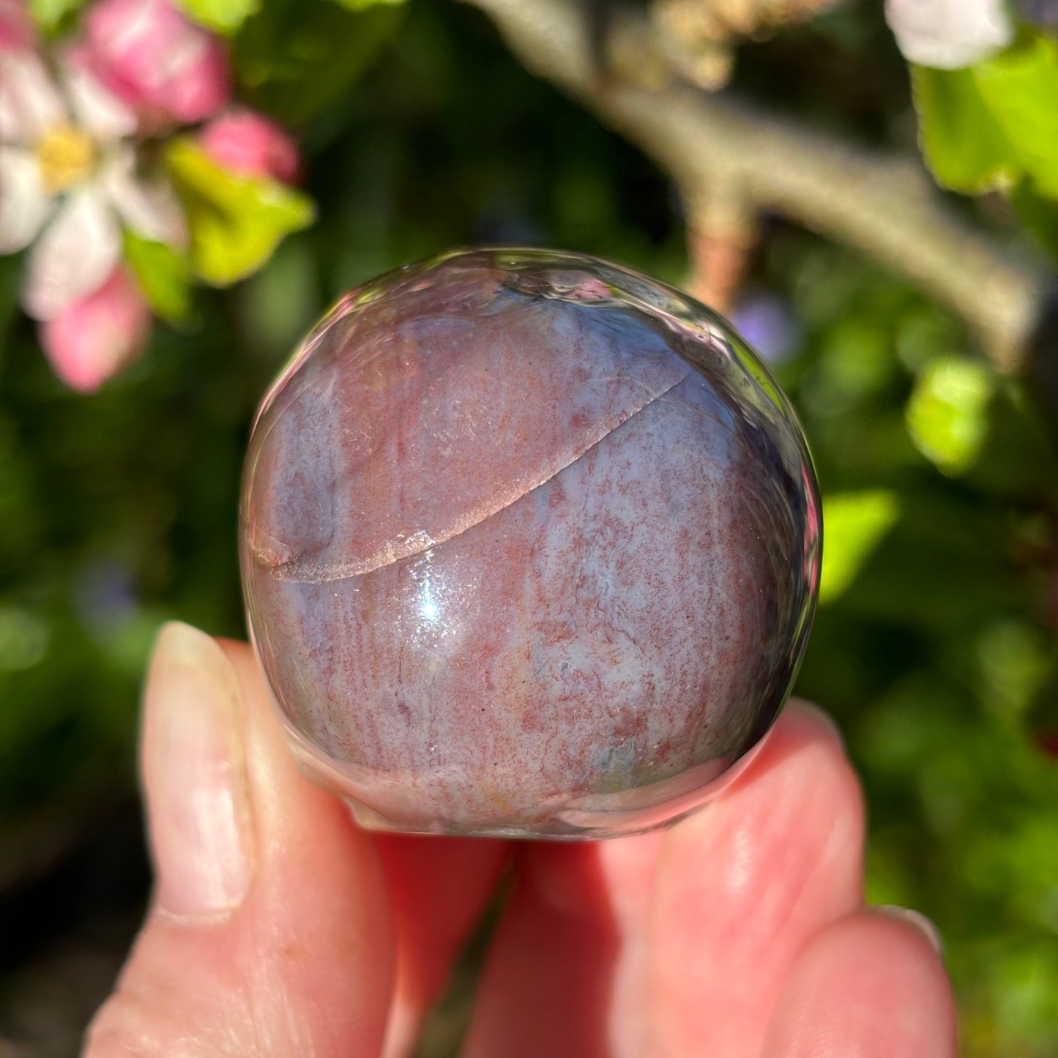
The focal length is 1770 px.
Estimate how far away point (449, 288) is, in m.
0.14
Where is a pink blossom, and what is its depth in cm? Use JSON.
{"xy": [97, 333], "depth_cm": 17.4}
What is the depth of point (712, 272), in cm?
20.0
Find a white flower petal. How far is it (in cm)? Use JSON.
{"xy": [73, 254], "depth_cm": 17.2}
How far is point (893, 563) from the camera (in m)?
0.18
